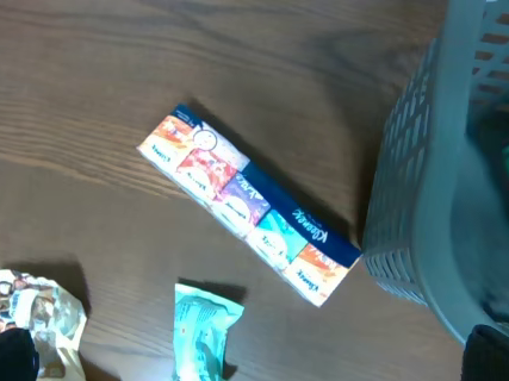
Q: How long is it, the long tissue multipack located at x=246, y=203? Measure in m. A rough figure will do.
A: approximately 0.27 m
Q: I'd like the distance from the camera to the long tissue multipack located at x=246, y=203. Measure in m. A rough figure will do.
A: approximately 0.42 m
Q: Kindly provide the distance between the long tissue multipack located at x=246, y=203 and the teal packet located at x=203, y=345. Measure in m. A rough figure will do.
A: approximately 0.16 m
Q: For a two-finger grasp, how wide is the long tissue multipack located at x=246, y=203? Measure in m. A rough figure will do.
A: approximately 0.08 m
Q: How far away from the viewer does the teal packet located at x=203, y=345 sit? Measure in m. A rough figure will do.
A: approximately 0.42 m
